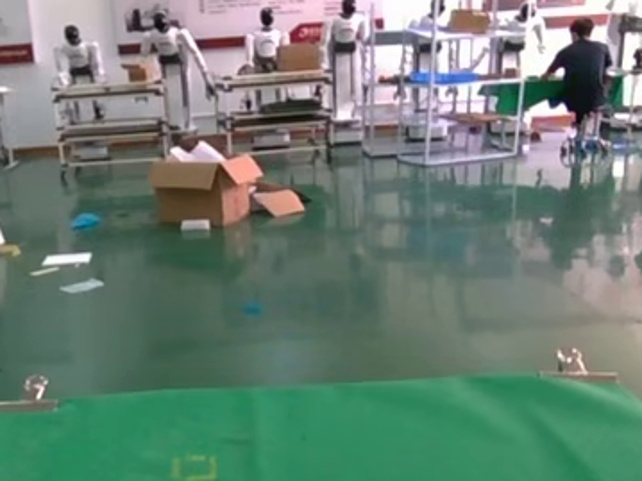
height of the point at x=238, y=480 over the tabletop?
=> It's 0 mm up.
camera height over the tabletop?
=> It's 353 mm up.
